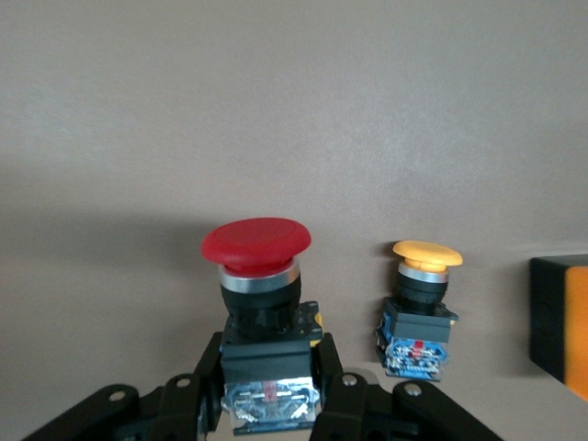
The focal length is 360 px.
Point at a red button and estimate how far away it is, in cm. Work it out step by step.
Position in the image: (257, 243)
Endpoints: (201, 251), (309, 244)
Span in pixels = √((309 - 201)² + (251 - 244)²) = 108 px
True span ≈ 3.8 cm
Depth = focal length × true span / span in pixels = 360 × 3.8 / 108 = 12.7 cm
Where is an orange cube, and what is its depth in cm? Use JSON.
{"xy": [574, 312], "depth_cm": 18.6}
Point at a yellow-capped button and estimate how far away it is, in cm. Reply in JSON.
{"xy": [424, 266], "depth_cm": 19.3}
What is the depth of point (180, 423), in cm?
8.9
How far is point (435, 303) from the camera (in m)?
0.198
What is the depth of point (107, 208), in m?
0.218
